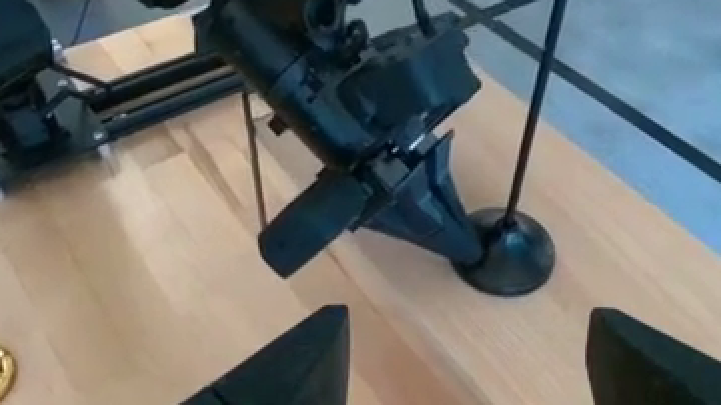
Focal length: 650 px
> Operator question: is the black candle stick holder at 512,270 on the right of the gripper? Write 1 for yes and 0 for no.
1
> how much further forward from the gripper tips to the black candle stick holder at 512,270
Roughly 27.4 centimeters
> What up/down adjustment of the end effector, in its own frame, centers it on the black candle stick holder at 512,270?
11.1 centimeters down
